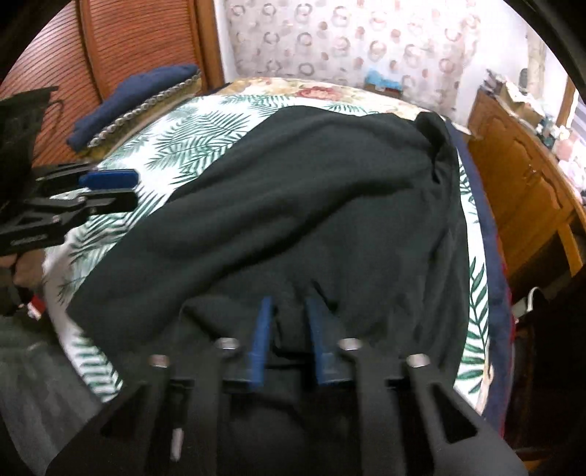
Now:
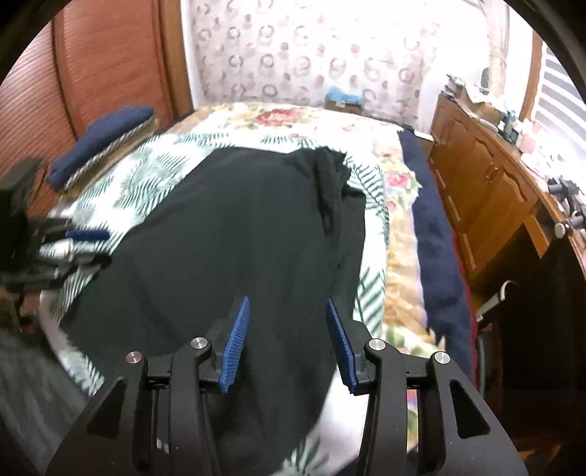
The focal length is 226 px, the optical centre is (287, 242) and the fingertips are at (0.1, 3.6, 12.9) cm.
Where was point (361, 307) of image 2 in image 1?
[473, 301]
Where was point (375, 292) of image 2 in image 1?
[483, 287]
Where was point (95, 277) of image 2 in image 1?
[119, 244]
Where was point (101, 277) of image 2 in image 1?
[127, 244]
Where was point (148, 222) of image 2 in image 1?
[202, 181]
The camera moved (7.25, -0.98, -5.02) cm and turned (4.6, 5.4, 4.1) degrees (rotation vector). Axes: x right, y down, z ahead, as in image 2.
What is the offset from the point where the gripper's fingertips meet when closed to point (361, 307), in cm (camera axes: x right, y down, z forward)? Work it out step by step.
In image 1: (473, 301)
Lens distortion: too large to triangulate
Depth ~ 18.8 cm
Right of the camera ~ 6.6 cm
Down from the camera ~ 5.8 cm
From the fingertips = (right, down, depth) - fingertips = (6.6, 5.8, 18.8) - (0.1, 3.6, 12.9) = (6.5, 2.2, 5.9) cm
Between the fingers? no
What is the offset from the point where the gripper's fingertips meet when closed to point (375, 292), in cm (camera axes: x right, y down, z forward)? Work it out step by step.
In image 1: (483, 287)
Lens distortion: too large to triangulate
Depth ~ 19.7 cm
Right of the camera ~ 8.3 cm
Down from the camera ~ 4.7 cm
From the fingertips = (right, down, depth) - fingertips = (8.3, 4.7, 19.7) - (0.1, 3.6, 12.9) = (8.2, 1.1, 6.8) cm
Between the fingers? no
